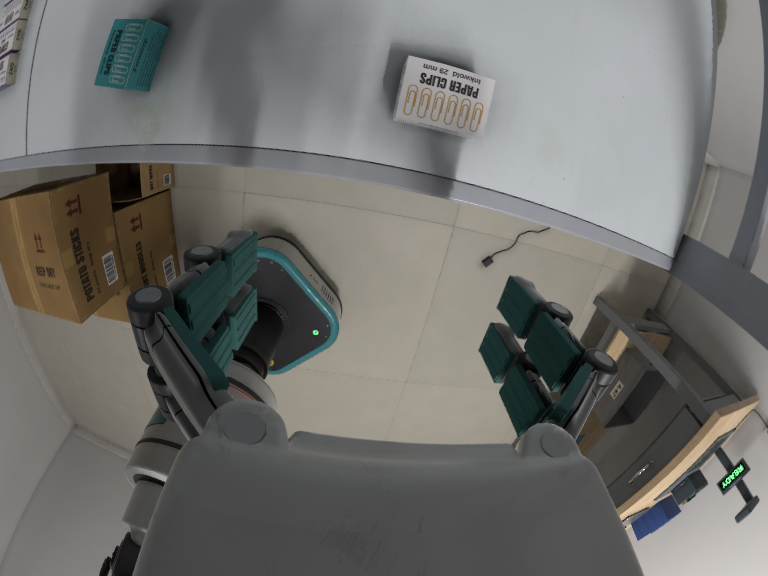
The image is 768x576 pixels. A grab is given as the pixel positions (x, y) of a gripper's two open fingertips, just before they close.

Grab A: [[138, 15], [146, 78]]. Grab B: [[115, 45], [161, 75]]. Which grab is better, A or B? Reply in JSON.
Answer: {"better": "B", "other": "finger_hits_object"}

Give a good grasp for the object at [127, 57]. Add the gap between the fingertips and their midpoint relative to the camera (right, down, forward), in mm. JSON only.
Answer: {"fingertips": [[137, 108], [142, 8]], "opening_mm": 86, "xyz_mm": [-182, -171, 133]}

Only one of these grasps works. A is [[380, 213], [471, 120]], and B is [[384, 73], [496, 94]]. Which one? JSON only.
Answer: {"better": "B", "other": "finger_hits_object"}

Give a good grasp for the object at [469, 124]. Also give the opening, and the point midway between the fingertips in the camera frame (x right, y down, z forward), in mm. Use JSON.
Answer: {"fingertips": [[428, 145], [448, 58]], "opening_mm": 61, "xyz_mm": [35, -117, 169]}

